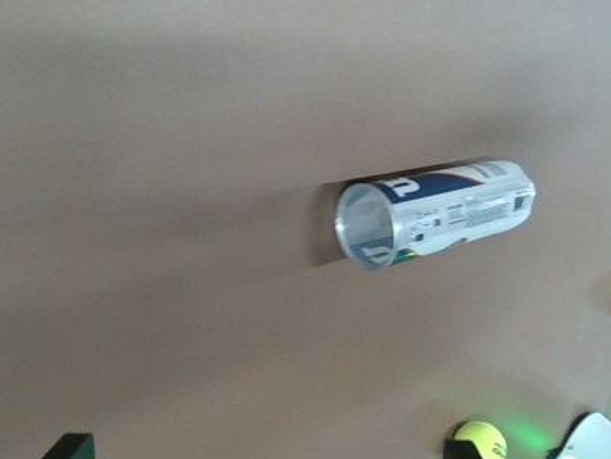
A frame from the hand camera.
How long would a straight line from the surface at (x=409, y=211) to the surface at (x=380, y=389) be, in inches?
About 9.8 in, straight-line.
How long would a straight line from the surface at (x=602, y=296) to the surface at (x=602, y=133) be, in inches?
About 11.5 in, straight-line.
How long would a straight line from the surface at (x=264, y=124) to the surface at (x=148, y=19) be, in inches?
About 4.6 in, straight-line.
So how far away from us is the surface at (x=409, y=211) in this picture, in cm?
About 49.1 cm.
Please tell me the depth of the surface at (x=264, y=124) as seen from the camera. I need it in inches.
Around 18.2 in.
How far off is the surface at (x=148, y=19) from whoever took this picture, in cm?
Depth: 38.5 cm.
